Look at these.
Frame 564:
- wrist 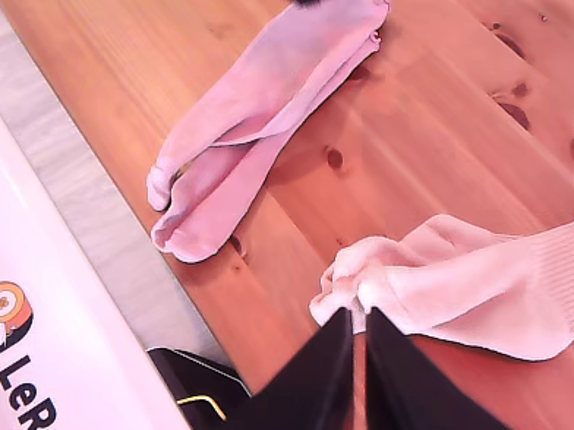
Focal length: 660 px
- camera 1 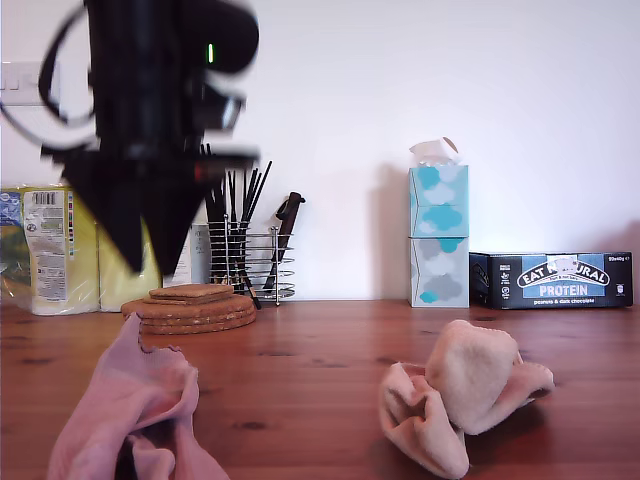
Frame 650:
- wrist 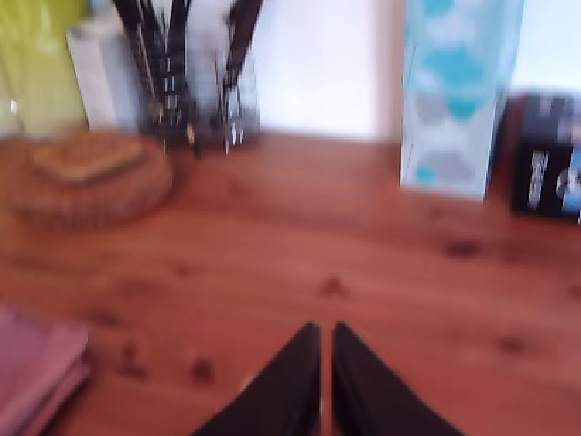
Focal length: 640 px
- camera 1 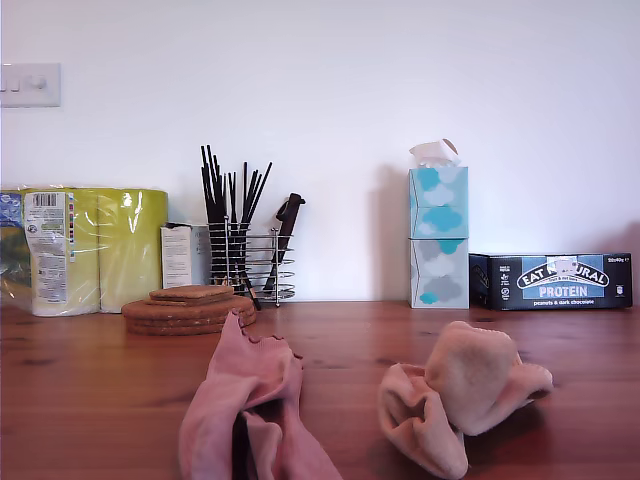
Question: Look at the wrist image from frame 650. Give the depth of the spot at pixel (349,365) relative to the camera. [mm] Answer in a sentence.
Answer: The distance between the lens and the spot at pixel (349,365) is 109 mm.

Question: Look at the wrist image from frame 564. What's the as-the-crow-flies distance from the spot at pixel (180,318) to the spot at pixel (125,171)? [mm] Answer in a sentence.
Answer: The 3D distance between the spot at pixel (180,318) and the spot at pixel (125,171) comes to 803 mm.

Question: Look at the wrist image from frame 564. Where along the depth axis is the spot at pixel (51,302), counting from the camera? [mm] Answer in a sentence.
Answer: The image puts the spot at pixel (51,302) at a depth of 441 mm.

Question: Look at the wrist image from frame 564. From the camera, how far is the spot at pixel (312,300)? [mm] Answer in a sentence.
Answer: The spot at pixel (312,300) is at a depth of 439 mm.

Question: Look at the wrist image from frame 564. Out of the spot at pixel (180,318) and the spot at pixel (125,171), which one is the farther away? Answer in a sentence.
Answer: In terms of distance to the camera, between the spot at pixel (180,318) and the spot at pixel (125,171) the larger belongs to the spot at pixel (180,318).

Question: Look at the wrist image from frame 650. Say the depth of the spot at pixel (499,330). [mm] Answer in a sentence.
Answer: Seen from the camera, the spot at pixel (499,330) lies at a depth of 525 mm.

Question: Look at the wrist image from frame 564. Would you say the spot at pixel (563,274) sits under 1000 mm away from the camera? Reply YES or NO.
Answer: YES

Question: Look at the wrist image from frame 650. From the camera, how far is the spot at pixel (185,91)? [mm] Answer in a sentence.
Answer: The range from the camera to the spot at pixel (185,91) is 834 mm.

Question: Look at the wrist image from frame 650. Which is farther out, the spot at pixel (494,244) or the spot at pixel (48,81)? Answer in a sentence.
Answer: Of the spot at pixel (494,244) and the spot at pixel (48,81), the one farther from the camera is the spot at pixel (48,81).

